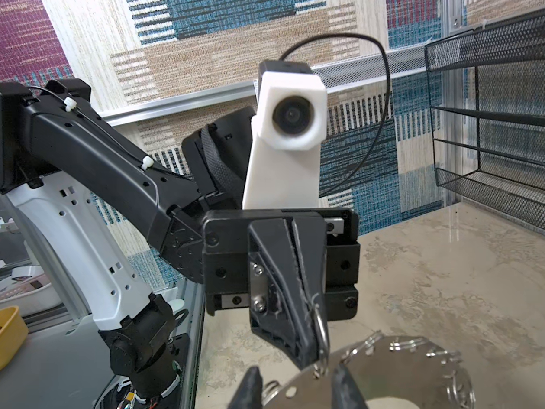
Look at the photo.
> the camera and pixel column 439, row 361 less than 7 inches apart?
yes
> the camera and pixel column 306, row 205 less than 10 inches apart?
yes
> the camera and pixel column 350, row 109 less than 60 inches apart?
yes
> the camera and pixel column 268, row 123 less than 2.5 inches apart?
no
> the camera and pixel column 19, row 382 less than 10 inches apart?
no
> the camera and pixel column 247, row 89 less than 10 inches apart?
no
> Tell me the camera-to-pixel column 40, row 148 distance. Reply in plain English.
Close to 12.5 inches.
